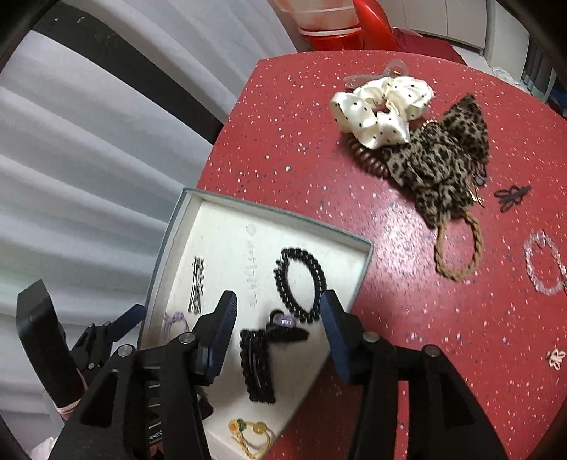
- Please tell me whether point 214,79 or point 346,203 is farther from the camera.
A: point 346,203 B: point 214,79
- B
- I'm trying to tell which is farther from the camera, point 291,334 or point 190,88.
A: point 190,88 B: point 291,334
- A
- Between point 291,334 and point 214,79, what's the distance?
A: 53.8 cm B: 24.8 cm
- A
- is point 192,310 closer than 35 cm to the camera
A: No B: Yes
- B
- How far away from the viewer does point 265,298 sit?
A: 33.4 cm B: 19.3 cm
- B
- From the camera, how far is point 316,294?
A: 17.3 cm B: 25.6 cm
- A
